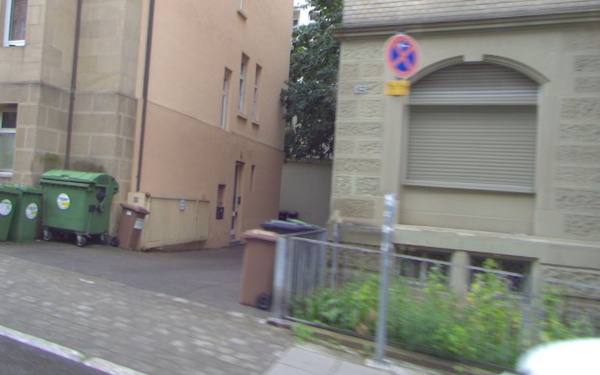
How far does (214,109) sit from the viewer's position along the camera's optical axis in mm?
14939

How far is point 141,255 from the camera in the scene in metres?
9.96

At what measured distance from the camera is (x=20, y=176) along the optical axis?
31.4 feet

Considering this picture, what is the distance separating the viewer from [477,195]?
28.0ft

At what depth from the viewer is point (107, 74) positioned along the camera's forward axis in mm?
10346

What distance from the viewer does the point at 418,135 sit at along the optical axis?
9136 mm

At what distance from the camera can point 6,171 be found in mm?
9860

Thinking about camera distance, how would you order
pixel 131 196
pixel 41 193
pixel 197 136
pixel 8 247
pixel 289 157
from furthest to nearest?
pixel 289 157 > pixel 197 136 > pixel 131 196 > pixel 41 193 > pixel 8 247

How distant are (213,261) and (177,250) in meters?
2.18

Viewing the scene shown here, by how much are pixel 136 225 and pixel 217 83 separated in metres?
6.34

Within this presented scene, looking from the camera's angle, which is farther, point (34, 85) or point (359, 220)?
point (34, 85)

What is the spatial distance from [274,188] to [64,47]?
11877 mm

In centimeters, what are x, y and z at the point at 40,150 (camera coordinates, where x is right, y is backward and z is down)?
(-537, -965, -74)

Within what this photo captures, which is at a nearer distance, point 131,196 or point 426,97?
point 426,97

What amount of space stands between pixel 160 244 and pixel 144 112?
299cm

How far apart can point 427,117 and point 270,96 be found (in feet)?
38.1

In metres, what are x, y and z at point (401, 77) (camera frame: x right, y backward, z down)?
(0.99, -5.14, -1.06)

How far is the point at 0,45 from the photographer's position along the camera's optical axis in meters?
10.00

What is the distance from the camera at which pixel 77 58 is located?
10.5 m

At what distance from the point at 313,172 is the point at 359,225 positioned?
66.9ft

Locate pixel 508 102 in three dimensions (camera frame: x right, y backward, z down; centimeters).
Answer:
(332, -858, -132)

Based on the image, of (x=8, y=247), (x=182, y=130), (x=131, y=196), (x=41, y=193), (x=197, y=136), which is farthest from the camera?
(x=197, y=136)

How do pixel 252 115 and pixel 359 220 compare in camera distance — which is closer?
pixel 359 220
